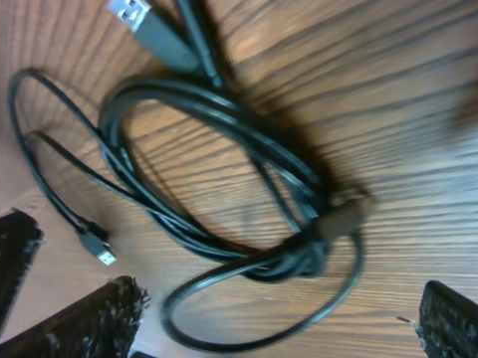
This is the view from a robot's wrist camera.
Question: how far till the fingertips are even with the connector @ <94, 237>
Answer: 17.7 centimeters

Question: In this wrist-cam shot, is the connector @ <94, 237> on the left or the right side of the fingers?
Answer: left

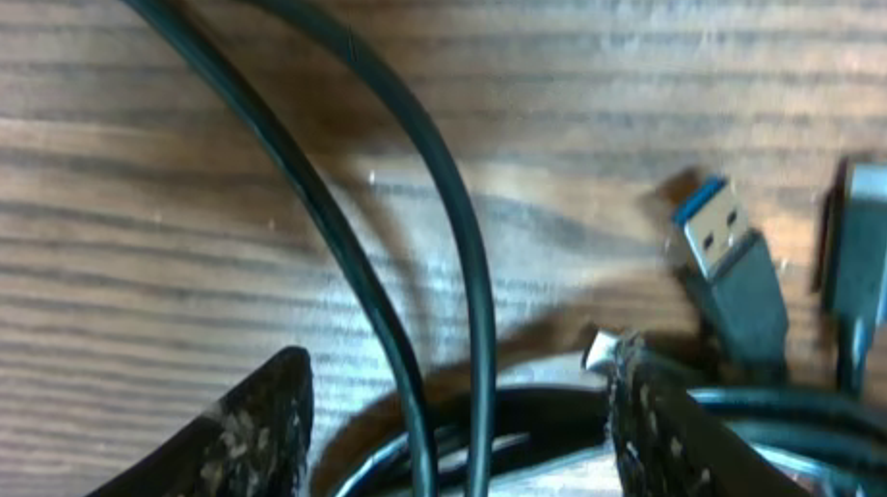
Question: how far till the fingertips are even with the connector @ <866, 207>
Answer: 2.5 centimeters

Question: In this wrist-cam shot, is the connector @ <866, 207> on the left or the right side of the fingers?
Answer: right

